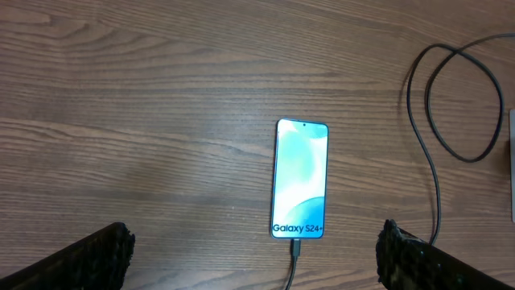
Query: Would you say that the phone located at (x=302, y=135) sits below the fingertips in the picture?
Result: no
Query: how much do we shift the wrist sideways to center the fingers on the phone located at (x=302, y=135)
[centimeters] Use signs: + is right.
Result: +6.1
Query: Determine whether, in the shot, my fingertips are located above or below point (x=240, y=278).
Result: above
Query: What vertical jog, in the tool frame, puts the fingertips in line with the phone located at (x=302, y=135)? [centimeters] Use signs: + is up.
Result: -7.3
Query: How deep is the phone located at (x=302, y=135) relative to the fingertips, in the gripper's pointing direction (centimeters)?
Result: 25.6
